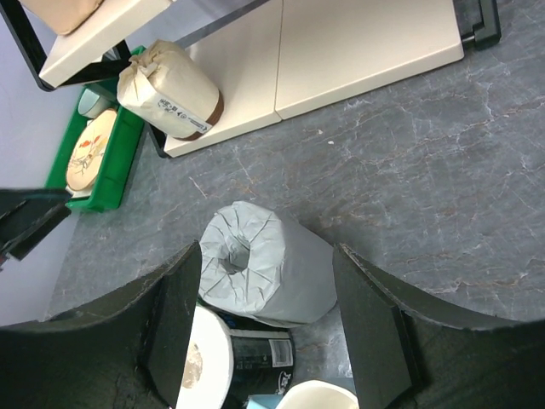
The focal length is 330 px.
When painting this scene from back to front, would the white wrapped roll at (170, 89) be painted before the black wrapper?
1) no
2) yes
2) yes
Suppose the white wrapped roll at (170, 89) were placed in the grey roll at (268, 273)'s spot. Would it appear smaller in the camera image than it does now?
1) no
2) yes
1) no
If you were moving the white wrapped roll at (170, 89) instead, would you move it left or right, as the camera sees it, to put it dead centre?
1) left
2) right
2) right
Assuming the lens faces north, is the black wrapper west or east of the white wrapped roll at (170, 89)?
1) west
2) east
2) east
